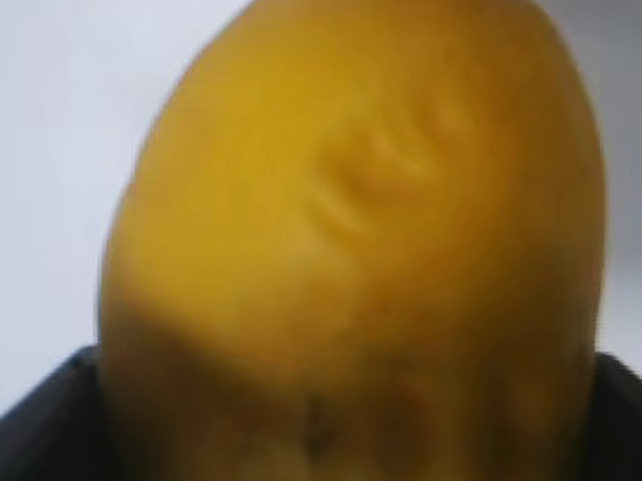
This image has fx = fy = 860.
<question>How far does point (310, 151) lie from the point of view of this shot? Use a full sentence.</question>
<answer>The distance from the camera to point (310, 151) is 8.8 centimeters.</answer>
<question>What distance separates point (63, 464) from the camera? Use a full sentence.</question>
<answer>In camera coordinates, point (63, 464) has a depth of 9.7 centimeters.</answer>
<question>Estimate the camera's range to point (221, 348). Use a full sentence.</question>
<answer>Seen from the camera, point (221, 348) lies at a depth of 9.1 centimeters.</answer>
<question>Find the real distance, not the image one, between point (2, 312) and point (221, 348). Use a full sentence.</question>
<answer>Measured point to point, point (2, 312) and point (221, 348) are 20.2 centimeters apart.</answer>
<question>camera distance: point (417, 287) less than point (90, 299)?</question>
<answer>yes</answer>
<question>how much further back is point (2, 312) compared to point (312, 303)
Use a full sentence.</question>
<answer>From the camera, point (2, 312) is more distant than point (312, 303) by 18.5 centimeters.</answer>
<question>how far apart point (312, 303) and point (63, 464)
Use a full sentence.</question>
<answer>The real-world distance between point (312, 303) and point (63, 464) is approximately 3.4 centimeters.</answer>
